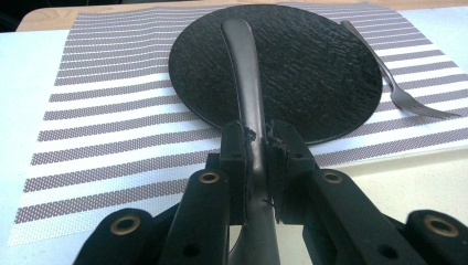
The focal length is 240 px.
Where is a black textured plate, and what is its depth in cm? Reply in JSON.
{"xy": [320, 77], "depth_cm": 24.5}
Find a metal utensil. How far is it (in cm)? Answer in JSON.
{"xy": [403, 101], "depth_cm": 24.2}
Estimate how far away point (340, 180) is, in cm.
7.3
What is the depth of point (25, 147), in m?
0.20
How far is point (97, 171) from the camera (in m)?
0.19
